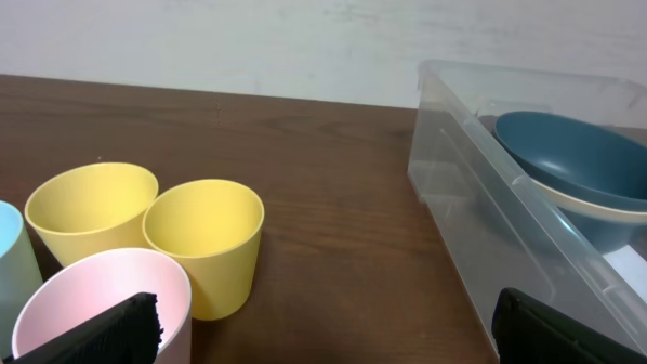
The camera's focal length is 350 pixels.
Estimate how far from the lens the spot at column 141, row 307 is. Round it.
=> About 9 centimeters
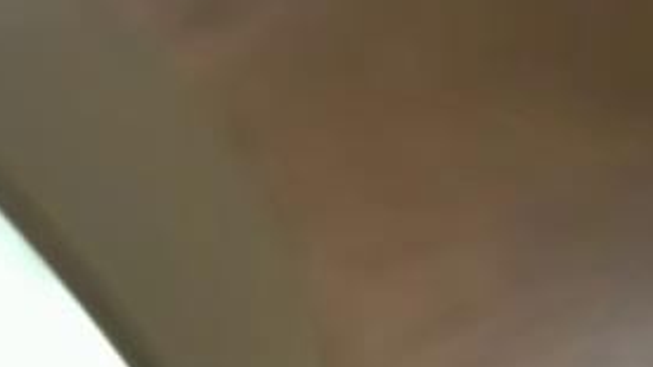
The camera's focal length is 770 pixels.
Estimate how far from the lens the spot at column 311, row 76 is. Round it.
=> About 37 centimeters
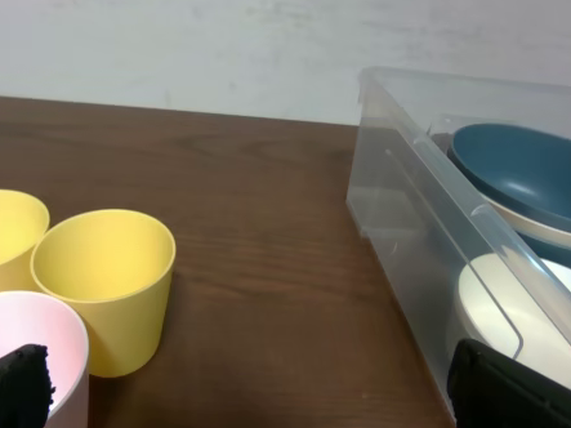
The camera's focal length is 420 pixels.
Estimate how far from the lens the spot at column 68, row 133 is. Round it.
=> About 49 centimeters
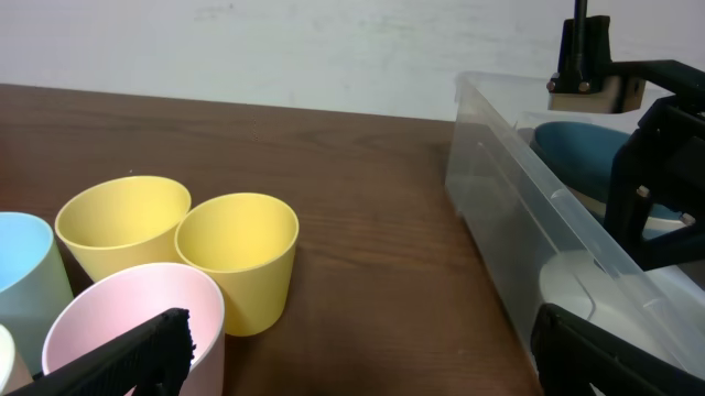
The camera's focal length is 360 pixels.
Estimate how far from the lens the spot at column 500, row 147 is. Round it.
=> About 29 centimeters
